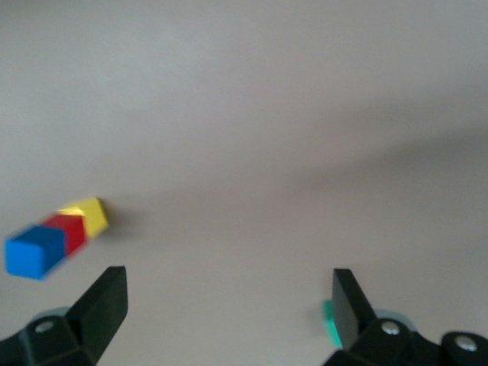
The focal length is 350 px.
Prompt: if the hand moves 0.7 meters straight ahead, does it still fall short of the red block at [68, 223]
a) No b) Yes
Response: a) No

Prompt: What depth does the camera see the blue block at [35, 248] at?
a) 0.230 meters b) 0.438 meters
Response: b) 0.438 meters

Prompt: How far must I translate sideways so my jaws align with the red block at [68, 223]?
a) 0.257 meters to the right b) 0.257 meters to the left
Response: b) 0.257 meters to the left

Prompt: Quick one: lateral offset from the jaws to the blue block at [35, 248]?
a) 0.266 meters to the left b) 0.266 meters to the right
Response: a) 0.266 meters to the left

